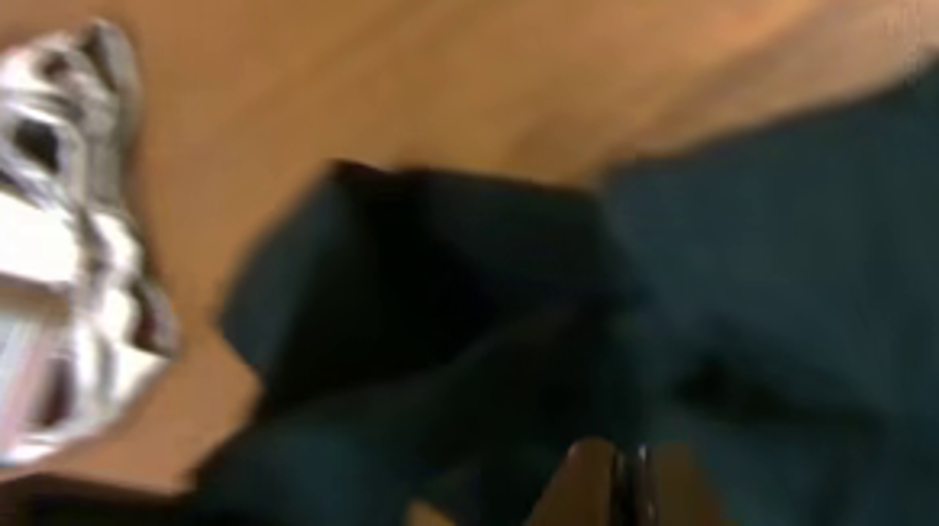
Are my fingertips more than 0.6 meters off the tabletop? no
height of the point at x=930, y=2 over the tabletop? 0.000 meters
